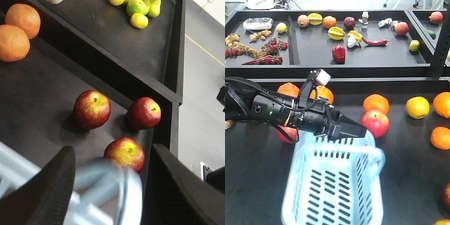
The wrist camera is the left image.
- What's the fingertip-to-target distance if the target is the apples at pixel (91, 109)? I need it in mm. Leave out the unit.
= 329
